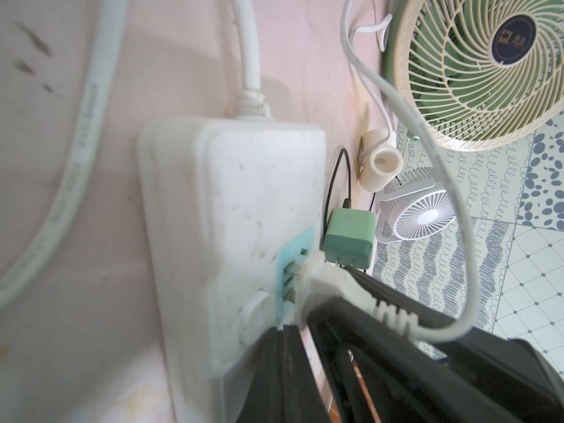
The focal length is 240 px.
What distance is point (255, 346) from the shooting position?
84 millimetres

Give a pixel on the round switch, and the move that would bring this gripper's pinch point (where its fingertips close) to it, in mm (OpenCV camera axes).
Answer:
[256, 318], offset (-9, -15, -16)

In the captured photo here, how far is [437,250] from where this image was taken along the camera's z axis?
583 millimetres

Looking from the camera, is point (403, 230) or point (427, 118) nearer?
point (427, 118)

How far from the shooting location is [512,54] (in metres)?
0.27

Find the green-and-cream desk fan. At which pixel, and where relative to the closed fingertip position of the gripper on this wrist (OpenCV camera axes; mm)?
(498,66), offset (252, -207, 176)

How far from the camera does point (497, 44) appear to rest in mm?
264

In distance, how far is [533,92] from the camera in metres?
0.28

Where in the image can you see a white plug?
(329, 289)

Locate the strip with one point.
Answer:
(233,219)

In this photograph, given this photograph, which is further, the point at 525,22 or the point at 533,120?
the point at 533,120

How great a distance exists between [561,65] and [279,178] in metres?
0.41

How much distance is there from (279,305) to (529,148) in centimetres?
68.2

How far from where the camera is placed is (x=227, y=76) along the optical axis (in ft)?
0.26

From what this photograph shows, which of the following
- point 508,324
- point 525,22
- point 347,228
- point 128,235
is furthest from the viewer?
point 508,324

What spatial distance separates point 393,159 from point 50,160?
0.27 m

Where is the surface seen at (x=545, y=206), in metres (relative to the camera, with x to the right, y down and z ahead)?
(0.544, -0.011, 0.486)

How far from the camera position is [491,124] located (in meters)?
0.30

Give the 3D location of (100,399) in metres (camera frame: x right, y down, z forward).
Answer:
(-0.052, 0.050, 0.069)

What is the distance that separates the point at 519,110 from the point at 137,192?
0.42 metres

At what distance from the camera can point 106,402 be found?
0.07 meters
